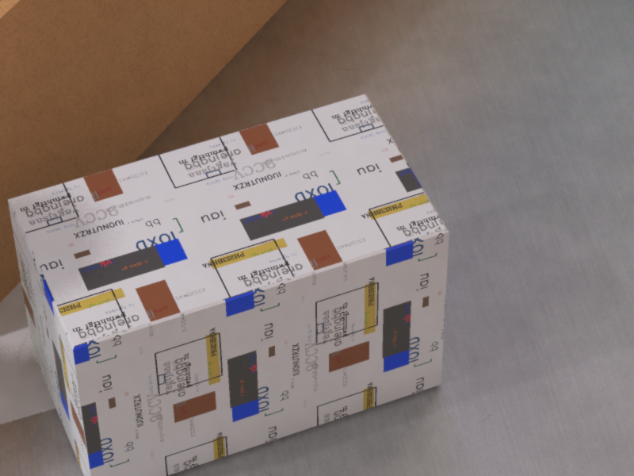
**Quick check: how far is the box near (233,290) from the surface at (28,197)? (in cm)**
About 7.8 centimeters, straight-line.

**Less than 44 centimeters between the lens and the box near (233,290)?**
No.

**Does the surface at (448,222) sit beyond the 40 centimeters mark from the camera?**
Yes.

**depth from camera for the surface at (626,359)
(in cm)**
Roughly 77.7 centimeters from the viewpoint.

